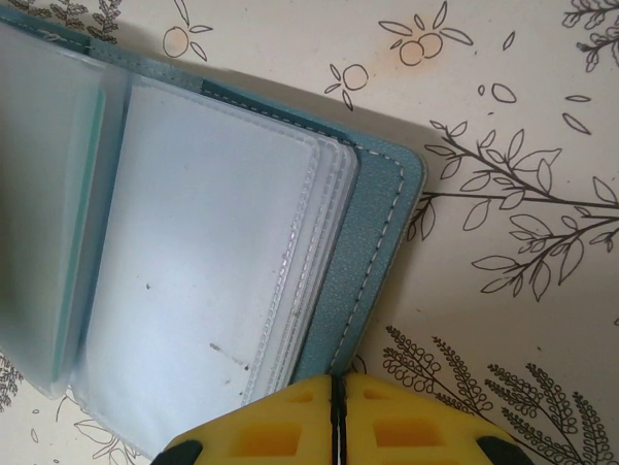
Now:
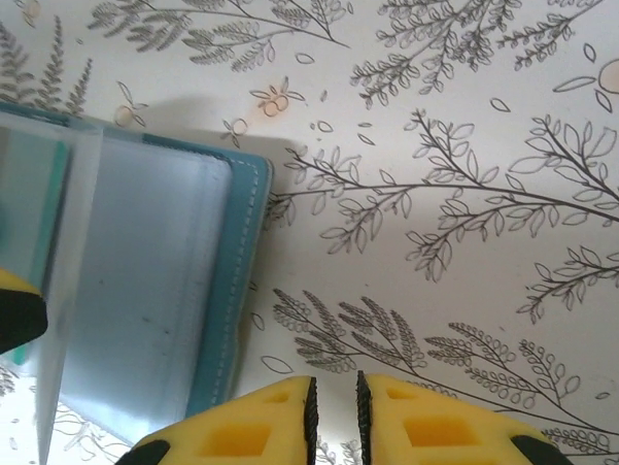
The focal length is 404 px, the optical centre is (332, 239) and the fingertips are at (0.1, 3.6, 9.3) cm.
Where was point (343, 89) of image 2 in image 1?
[547, 31]
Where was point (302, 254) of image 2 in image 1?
[438, 285]
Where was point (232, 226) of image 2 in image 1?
[351, 244]
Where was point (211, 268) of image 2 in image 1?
[313, 296]
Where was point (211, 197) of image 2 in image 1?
[322, 198]
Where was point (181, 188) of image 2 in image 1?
[276, 178]
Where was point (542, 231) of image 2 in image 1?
out of view
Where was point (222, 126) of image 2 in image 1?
[329, 73]
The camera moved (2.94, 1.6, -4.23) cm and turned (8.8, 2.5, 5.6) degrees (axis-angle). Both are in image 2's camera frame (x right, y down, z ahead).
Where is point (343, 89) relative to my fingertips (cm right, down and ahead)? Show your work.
In image 1: (547, 31)
Lens distortion: small
Corrected for the turn = (547, 31) rotated by (-8.8, -2.5, -5.6) degrees = (495, 90)
Shift in x = 495 − 343 = 152 px
Pixels from centre = 495 − 332 = 163 px
Depth = (focal length × move right − pixels from centre × move ahead) ÷ shift = (404 × 2.94 − 163 × (-4.23)) ÷ 152 = (1187.76 − (-689.49)) ÷ 152 = 1877.25 ÷ 152 = 12.4 cm
Right of the camera = (x − centre x) × depth ÷ focal length = (343 − 332) × 12.4 ÷ 404 = 0.3 cm
Down from the camera = (y − centre y) × depth ÷ focal length = (89 − 239) × 12.4 ÷ 404 = -4.6 cm
From the fingertips = (right, down, depth) − fingertips = (0.3, -4.6, 12.4) − (0.1, 3.6, 9.3) = (0.2, -8.2, 3.1) cm
Between the fingers? no
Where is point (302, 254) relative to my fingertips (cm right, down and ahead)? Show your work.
In image 1: (438, 285)
Lens distortion: small
Corrected for the turn = (438, 285) rotated by (-8.8, -2.5, -5.6) degrees = (429, 338)
Shift in x = 429 − 302 = 127 px
Pixels from centre = 429 − 332 = 97 px
Depth = (focal length × move right − pixels from centre × move ahead) ÷ shift = (404 × 2.94 − 97 × (-4.23)) ÷ 127 = (1187.76 − (-410.31)) ÷ 127 = 1598.07 ÷ 127 = 12.6 cm
Right of the camera = (x − centre x) × depth ÷ focal length = (302 − 332) × 12.6 ÷ 404 = -0.9 cm
Down from the camera = (y − centre y) × depth ÷ focal length = (254 − 239) × 12.6 ÷ 404 = 0.5 cm
From the fingertips = (right, down, depth) − fingertips = (-0.9, 0.5, 12.6) − (0.1, 3.6, 9.3) = (-1.0, -3.1, 3.3) cm
Between the fingers? no
